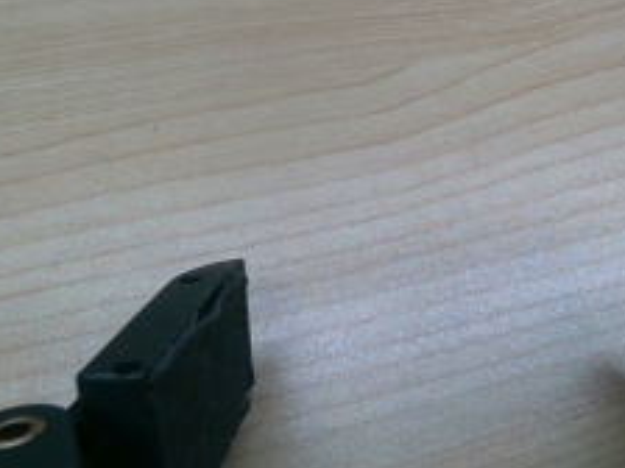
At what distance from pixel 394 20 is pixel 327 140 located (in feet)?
0.139

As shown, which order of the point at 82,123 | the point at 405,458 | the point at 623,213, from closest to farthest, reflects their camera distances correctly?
the point at 405,458
the point at 623,213
the point at 82,123

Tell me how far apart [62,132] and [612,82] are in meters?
0.127

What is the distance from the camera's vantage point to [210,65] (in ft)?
0.500

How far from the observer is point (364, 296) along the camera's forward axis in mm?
115

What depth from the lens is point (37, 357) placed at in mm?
115

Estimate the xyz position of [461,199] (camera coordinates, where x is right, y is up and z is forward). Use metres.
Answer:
(0.031, 0.007, 0.124)

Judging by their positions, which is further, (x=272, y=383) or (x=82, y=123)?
(x=82, y=123)

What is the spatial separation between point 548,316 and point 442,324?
0.066ft

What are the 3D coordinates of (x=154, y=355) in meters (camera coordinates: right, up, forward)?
(-0.018, -0.014, 0.071)

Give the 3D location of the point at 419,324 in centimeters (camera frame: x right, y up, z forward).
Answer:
(2.0, -1.7, 11.1)

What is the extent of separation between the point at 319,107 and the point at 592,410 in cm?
8.7

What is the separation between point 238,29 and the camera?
0.159m

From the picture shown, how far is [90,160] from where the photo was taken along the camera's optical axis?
14.0 cm

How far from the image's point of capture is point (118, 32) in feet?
0.533

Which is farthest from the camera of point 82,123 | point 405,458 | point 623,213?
point 82,123

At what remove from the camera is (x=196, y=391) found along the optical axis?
0.252 feet

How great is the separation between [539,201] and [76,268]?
94 millimetres

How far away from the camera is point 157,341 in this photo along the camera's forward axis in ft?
0.243

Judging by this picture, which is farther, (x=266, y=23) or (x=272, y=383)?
(x=266, y=23)

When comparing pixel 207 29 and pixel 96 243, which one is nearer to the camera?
pixel 96 243

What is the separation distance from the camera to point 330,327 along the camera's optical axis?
11.2 centimetres

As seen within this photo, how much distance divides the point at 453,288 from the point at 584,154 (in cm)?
4.5
